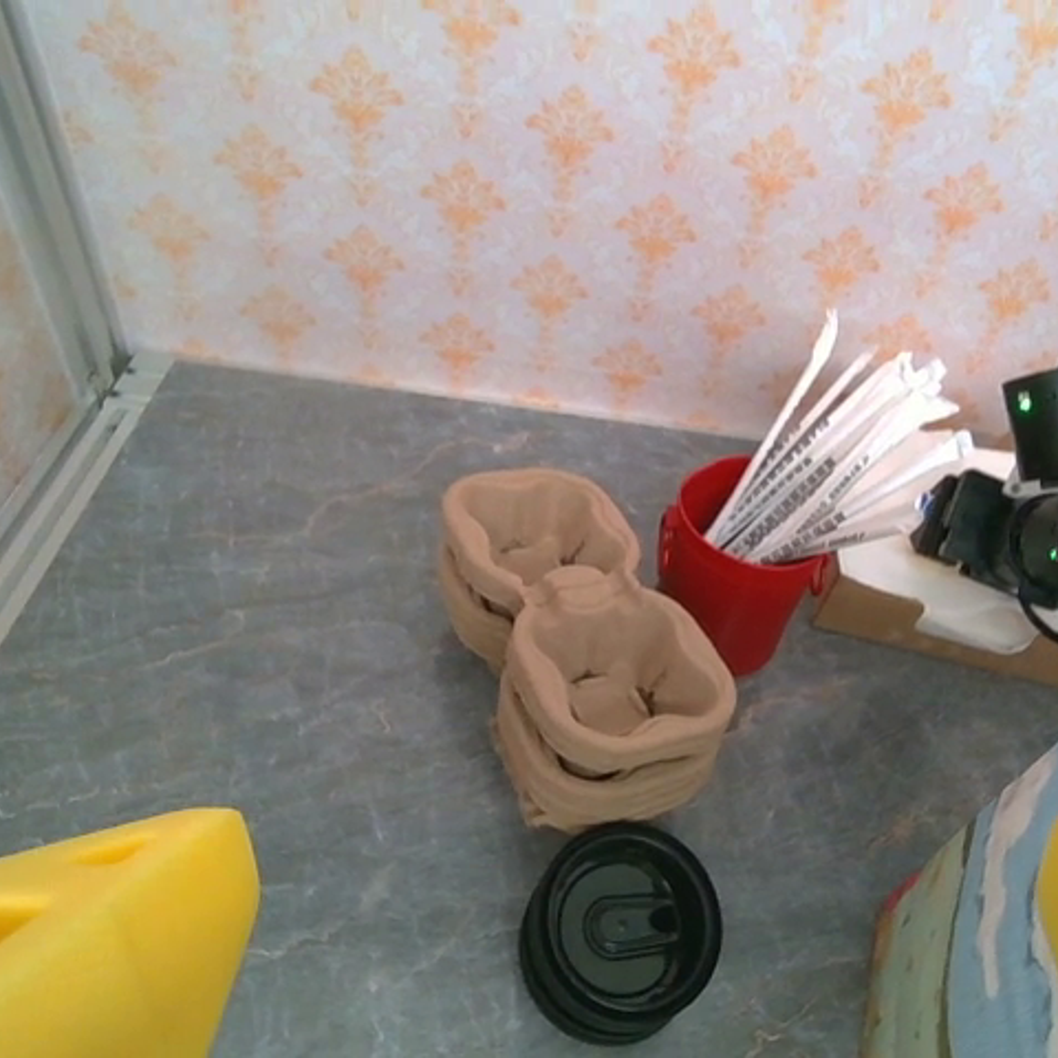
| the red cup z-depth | 20.3 inches |
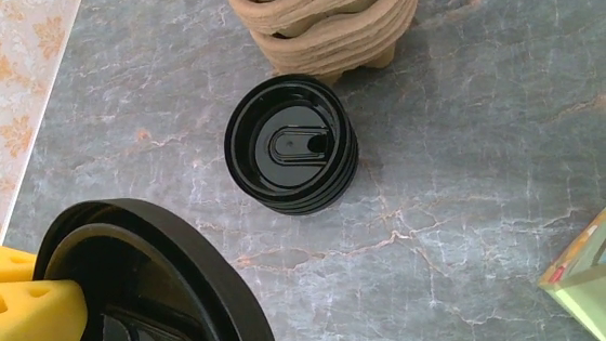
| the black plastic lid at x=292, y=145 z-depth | 11.9 inches |
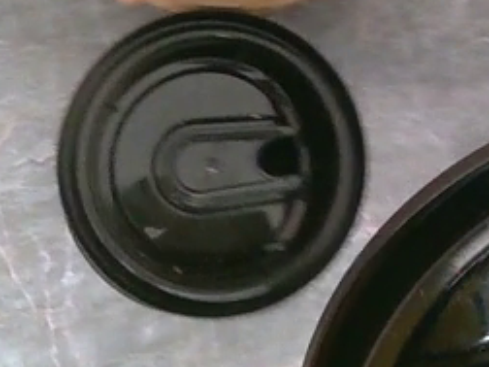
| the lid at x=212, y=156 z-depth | 9.3 inches |
